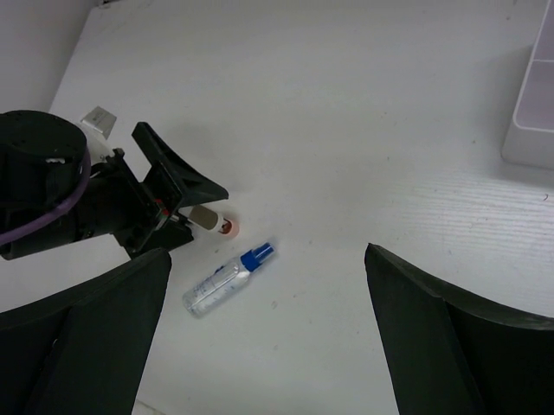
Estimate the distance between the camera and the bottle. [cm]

About 39.7 cm.

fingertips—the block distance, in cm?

28.2 cm, roughly.

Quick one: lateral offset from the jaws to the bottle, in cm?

From here, 5.4 cm to the left.

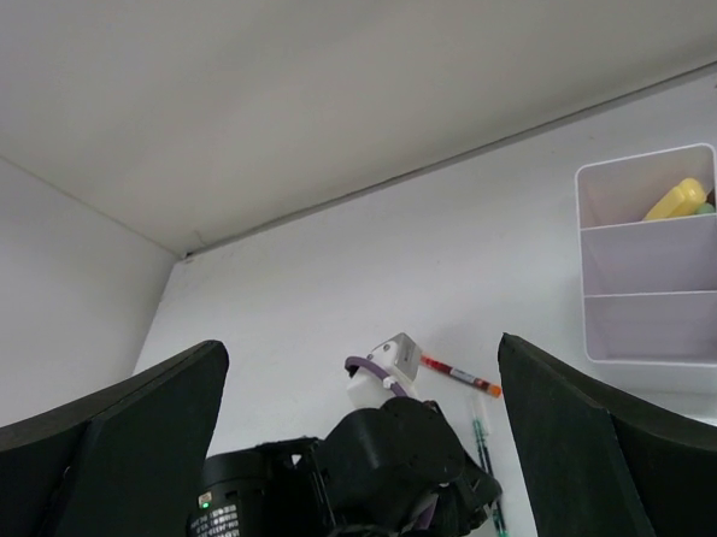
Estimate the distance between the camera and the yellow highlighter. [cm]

About 34.8 cm.

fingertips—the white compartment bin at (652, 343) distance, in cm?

35.5 cm, roughly.

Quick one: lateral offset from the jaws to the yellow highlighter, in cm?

From here, 22.6 cm to the right.

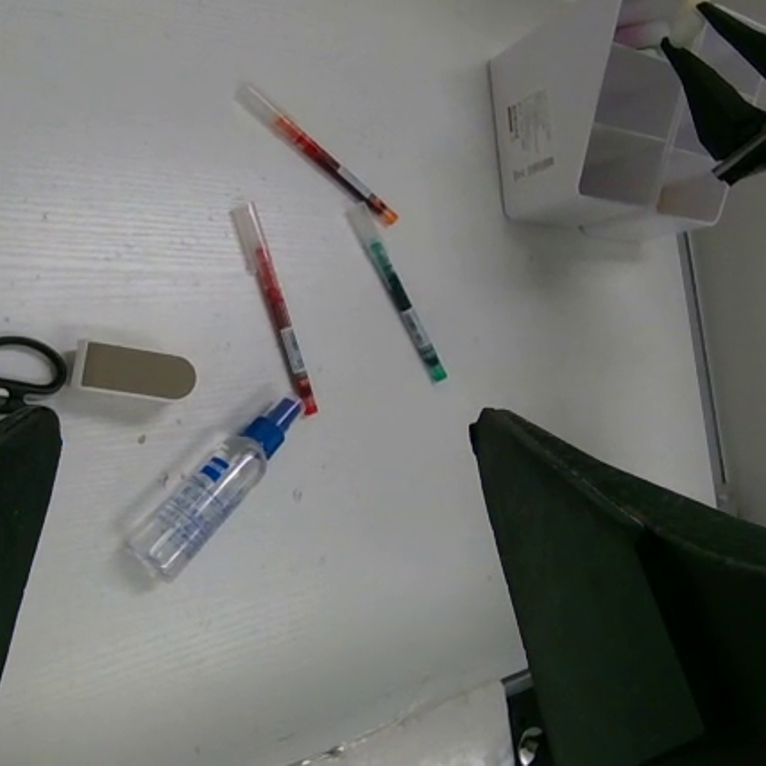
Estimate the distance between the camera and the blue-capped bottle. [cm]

About 38.6 cm.

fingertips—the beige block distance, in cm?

23.1 cm, roughly.

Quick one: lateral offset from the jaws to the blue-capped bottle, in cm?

From here, 4.0 cm to the left.

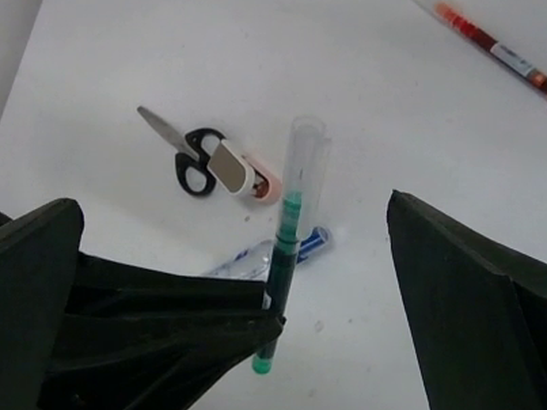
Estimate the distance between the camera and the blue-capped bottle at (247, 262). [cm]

About 42.4 cm.

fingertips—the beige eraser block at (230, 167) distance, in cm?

28.1 cm, roughly.

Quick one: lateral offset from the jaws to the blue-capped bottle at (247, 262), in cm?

From here, 0.2 cm to the right.

